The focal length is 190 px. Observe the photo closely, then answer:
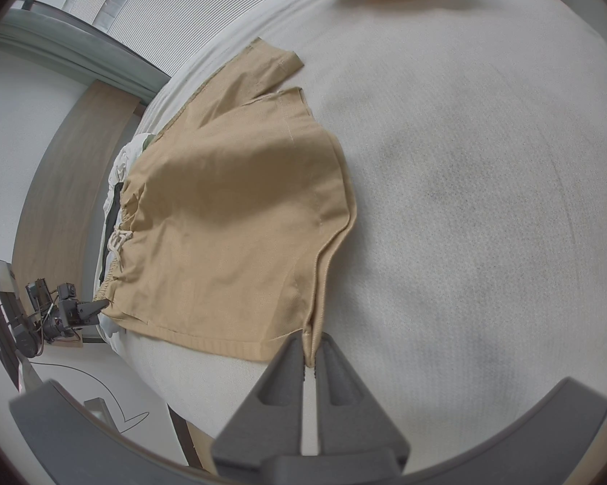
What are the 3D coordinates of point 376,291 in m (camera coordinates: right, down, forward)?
(0.038, 0.026, 0.092)

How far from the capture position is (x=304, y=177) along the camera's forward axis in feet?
0.361

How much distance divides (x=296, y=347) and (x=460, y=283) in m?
0.082

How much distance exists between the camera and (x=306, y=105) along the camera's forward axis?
13.5 cm

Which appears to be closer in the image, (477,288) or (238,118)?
(477,288)

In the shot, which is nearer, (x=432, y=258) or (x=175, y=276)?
(x=432, y=258)

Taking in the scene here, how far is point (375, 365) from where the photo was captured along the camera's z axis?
0.281ft

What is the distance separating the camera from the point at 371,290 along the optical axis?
0.094 metres

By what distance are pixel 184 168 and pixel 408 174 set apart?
17.9 centimetres

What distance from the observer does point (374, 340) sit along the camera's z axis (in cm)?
8.9

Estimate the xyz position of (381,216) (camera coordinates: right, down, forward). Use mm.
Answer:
(42, -14, 97)

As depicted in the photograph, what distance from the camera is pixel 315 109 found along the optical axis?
0.132m

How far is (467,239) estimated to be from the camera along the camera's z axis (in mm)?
72

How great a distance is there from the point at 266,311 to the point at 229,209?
0.086 meters

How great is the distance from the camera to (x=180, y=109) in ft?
1.012

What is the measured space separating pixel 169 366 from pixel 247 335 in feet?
0.554

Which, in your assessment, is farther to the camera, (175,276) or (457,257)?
(175,276)

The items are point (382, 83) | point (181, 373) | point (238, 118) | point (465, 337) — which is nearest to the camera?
point (465, 337)

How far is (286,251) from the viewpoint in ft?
0.386

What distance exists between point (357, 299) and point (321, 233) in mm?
41

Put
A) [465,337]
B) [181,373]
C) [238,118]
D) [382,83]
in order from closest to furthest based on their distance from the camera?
[465,337]
[382,83]
[238,118]
[181,373]

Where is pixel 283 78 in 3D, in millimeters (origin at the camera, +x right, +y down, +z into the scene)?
(-22, -176, 160)

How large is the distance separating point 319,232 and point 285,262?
0.029 metres
